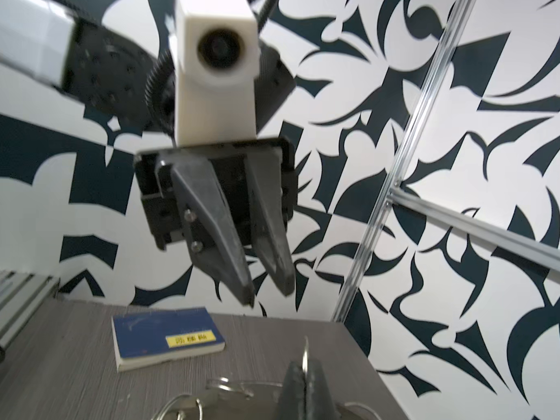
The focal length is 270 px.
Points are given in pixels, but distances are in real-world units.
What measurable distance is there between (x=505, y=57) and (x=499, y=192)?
0.284 meters

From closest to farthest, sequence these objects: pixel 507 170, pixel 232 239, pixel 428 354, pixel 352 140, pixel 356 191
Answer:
pixel 232 239
pixel 507 170
pixel 428 354
pixel 352 140
pixel 356 191

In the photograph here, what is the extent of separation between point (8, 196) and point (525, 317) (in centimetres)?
96.8

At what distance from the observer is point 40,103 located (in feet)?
1.781

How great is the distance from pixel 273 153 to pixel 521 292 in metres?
0.536

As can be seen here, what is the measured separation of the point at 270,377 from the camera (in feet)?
1.777

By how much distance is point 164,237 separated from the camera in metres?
0.194

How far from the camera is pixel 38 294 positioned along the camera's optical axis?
57.5 cm

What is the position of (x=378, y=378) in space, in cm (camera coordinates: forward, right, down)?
(63.2, 23.9, 38.3)

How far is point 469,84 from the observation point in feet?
2.053

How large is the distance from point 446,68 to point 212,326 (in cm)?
84.3

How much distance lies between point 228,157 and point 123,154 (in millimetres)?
519

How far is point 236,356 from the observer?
569mm

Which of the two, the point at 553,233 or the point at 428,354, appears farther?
the point at 428,354

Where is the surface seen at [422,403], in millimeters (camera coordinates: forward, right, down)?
(560, 313, 397)

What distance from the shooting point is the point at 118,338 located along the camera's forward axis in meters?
0.512

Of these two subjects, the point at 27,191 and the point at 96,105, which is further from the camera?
the point at 27,191

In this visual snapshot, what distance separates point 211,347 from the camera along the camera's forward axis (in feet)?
1.826

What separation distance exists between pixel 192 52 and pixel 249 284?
10.1 centimetres

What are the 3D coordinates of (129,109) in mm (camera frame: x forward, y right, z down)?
(237, -121, -76)

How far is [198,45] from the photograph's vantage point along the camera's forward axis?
0.129m

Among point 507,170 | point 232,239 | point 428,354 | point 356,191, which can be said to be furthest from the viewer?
point 356,191

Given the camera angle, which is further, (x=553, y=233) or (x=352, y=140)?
(x=352, y=140)
